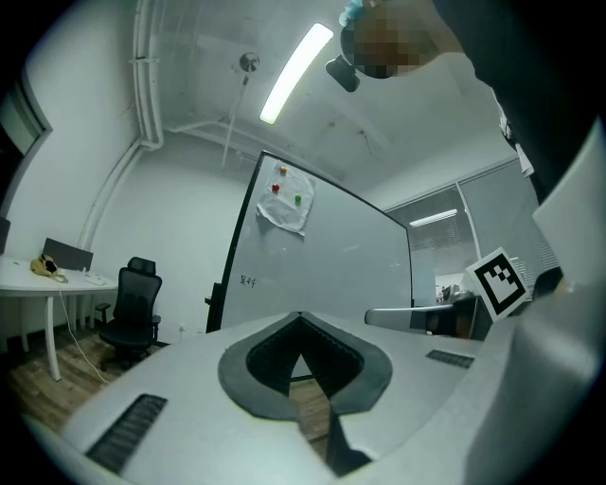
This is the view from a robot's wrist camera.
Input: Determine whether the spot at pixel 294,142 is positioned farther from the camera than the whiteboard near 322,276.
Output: Yes.
